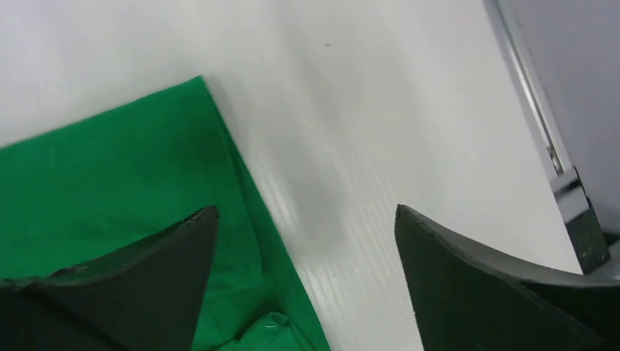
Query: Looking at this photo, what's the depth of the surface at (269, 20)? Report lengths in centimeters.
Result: 19.3 cm
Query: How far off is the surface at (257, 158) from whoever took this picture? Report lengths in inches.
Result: 7.5 in
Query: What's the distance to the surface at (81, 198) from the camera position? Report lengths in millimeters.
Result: 168 mm
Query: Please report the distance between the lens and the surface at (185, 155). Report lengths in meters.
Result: 0.180 m
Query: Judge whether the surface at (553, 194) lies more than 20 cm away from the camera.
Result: yes
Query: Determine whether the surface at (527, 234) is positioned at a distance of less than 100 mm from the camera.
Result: no
